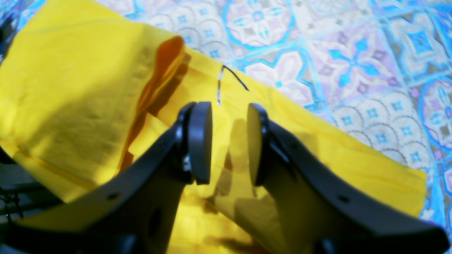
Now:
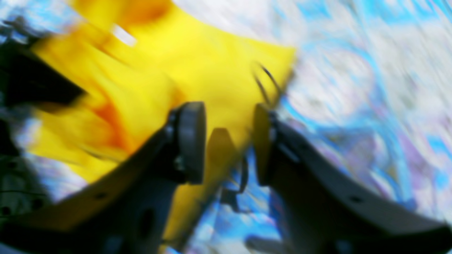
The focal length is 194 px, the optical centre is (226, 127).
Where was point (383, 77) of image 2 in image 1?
[300, 12]
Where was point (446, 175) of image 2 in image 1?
[344, 75]
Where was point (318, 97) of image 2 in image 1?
[255, 29]
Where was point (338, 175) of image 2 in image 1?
on the gripper
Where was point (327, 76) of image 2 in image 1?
[261, 14]
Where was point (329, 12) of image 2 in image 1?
out of view
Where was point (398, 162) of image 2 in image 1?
[314, 70]
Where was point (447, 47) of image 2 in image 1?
out of view
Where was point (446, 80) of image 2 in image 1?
[340, 13]
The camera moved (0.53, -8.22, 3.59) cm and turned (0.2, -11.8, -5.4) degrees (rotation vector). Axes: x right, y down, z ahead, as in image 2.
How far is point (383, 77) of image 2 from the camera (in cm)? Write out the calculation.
Same point in image 1: (300, 12)
Lens distortion: small
Corrected for the turn = (300, 12) rotated by (-0.2, 11.8, 5.4) degrees = (363, 10)
Disparity in y = 10 − 77 = -67 px
Pixels from centre = 10 − 127 = -117 px
Depth = (focal length × move down − pixels from centre × move ahead) ÷ disparity = (194 × (-8.22) − (-117) × 3.59) ÷ (-67) = (-1594.68 − (-420.03)) ÷ (-67) = -1174.65 ÷ (-67) = 17.5 cm
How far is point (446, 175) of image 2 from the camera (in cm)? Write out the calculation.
Same point in image 1: (344, 75)
Lens distortion: too large to triangulate
Depth by eye ≈ 15.2 cm
